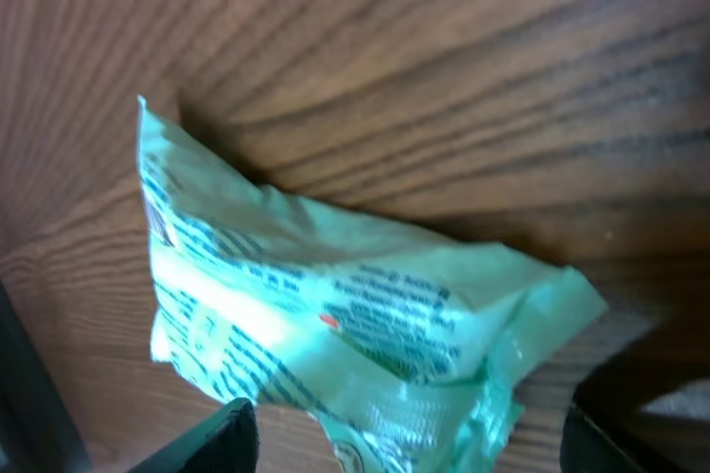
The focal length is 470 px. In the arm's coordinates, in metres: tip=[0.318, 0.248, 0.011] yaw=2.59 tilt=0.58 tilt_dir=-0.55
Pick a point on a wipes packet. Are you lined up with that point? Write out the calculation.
Wipes packet: pixel (365, 322)
Going straight down, the gripper lands at: (406, 425)
Offset right in the picture: about -0.007 m
Offset up in the picture: about 0.024 m
Picture right, in the arm's axes = (cos(yaw), sin(yaw)) = (cos(2.59), sin(2.59)) = (-0.852, 0.524)
Picture up, in the arm's axes = (-sin(yaw), cos(yaw)) = (-0.524, -0.852)
Move = offset right * picture right + offset up * picture up = -0.007 * (-0.852, 0.524) + 0.024 * (-0.524, -0.852) = (-0.007, -0.024) m
Target = tip + move = (0.318, 0.248) + (-0.007, -0.024) = (0.311, 0.224) m
Distance to move = sqrt((-0.007)^2 + (-0.024)^2) = 0.025 m
Lined up (within 0.02 m)? 0.025 >= 0.02, so no
